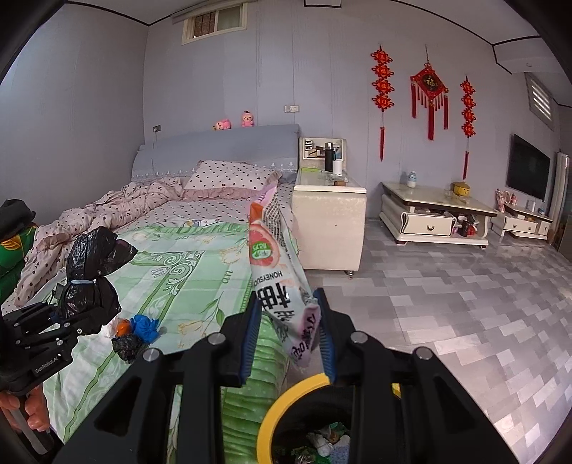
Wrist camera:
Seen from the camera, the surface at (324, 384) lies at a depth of 30.8 cm.
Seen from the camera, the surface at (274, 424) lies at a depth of 24.3 cm.
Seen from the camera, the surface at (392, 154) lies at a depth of 209.3 cm.
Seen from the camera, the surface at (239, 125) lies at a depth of 214.3 cm.
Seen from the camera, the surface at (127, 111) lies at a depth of 177.3 cm.
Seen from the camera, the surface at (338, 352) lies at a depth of 7.1 cm.
